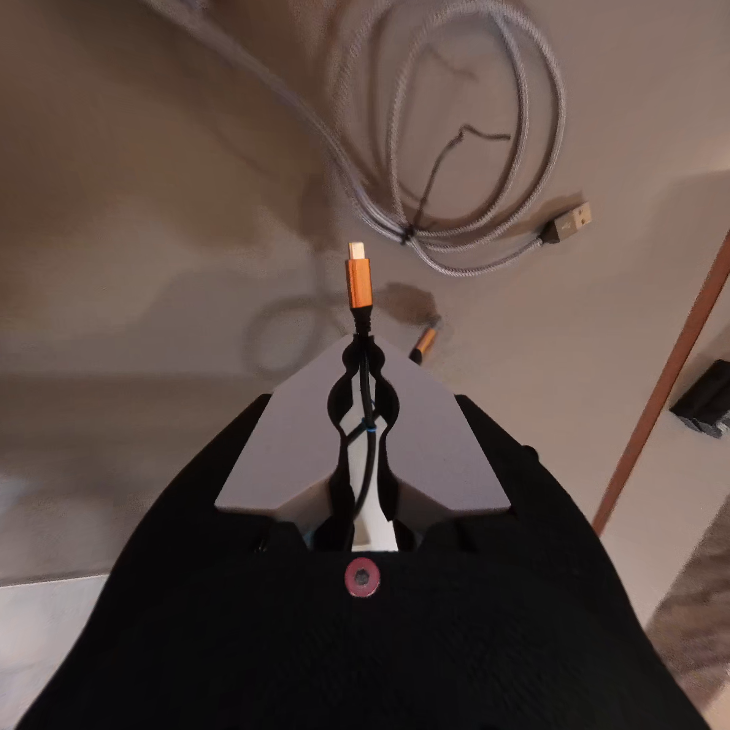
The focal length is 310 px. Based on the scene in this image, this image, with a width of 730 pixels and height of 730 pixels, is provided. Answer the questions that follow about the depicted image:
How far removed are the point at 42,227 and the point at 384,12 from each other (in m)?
0.180

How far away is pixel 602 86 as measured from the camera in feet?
0.537

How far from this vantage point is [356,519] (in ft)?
0.788

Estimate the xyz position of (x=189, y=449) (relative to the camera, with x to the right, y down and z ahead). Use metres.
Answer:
(-0.110, 0.052, 0.191)

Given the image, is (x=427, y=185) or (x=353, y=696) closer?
(x=353, y=696)

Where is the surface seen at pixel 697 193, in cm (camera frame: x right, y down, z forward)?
(21.5, -11.1, 19.8)

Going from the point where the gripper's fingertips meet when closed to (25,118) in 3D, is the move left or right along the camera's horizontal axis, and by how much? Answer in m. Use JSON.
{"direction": "left", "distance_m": 0.137}

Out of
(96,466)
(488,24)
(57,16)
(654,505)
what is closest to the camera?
(57,16)

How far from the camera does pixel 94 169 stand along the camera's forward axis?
0.134 meters

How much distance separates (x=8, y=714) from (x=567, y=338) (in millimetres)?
505

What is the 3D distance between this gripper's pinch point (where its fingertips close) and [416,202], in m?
0.081

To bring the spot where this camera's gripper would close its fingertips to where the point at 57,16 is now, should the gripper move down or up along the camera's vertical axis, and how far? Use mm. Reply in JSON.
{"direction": "up", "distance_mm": 118}

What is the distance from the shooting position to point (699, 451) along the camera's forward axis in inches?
11.72

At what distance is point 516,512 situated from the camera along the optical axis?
64 mm

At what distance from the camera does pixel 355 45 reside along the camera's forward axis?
137mm

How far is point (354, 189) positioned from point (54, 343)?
0.562 ft

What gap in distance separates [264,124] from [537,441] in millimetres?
278

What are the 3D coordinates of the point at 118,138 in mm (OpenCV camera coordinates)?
(-106, -98, 132)

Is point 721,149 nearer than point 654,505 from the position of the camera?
Yes

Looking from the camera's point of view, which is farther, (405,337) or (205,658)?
(405,337)

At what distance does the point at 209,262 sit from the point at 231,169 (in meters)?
0.045

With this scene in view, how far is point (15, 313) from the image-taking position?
0.483ft

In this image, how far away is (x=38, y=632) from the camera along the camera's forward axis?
0.213 metres

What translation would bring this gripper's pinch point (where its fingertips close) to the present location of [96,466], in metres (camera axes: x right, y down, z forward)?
(-0.160, 0.074, 0.029)

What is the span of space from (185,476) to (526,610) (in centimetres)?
7.2

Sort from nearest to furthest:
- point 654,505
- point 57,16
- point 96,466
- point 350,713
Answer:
point 350,713 → point 57,16 → point 96,466 → point 654,505

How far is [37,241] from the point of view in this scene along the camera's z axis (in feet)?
0.456
